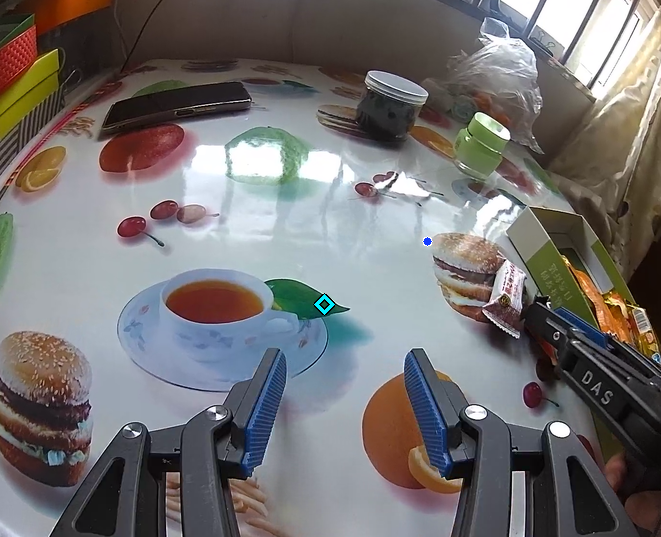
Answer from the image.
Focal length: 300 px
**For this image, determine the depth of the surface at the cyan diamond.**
159 mm

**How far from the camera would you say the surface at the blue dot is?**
209 mm

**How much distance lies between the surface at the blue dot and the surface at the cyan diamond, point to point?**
98 mm

